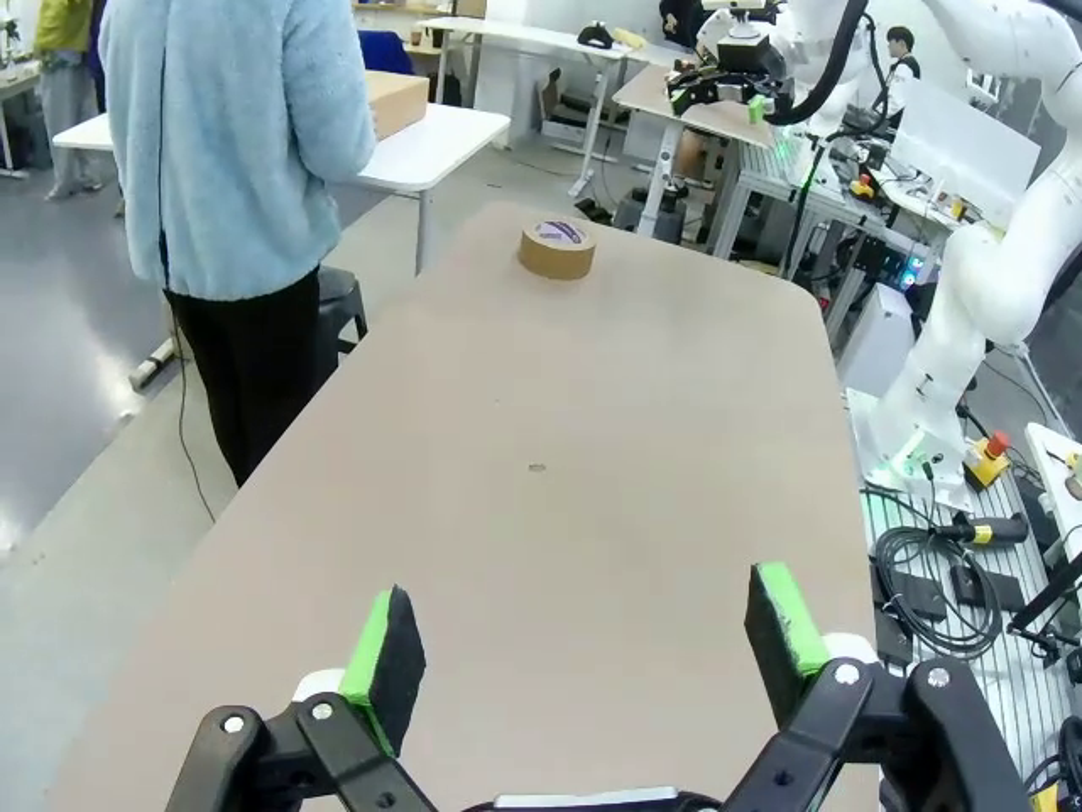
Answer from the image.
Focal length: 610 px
* **breadth of the roll located at <557, 249>:** 10.3 centimetres
* **depth reading for the roll located at <557, 249>:** 83.8 centimetres
